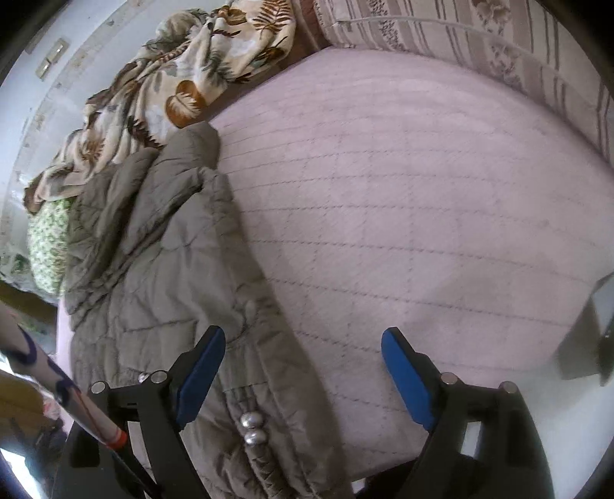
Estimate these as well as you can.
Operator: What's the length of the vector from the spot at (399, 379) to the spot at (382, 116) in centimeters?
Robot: about 25.7 centimeters
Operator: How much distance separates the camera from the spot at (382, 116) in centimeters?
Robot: about 21.6 centimeters
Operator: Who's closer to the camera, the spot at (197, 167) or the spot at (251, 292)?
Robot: the spot at (251, 292)
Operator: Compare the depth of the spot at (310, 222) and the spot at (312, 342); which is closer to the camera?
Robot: the spot at (312, 342)
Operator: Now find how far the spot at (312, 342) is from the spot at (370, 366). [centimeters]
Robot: about 4.2 centimeters
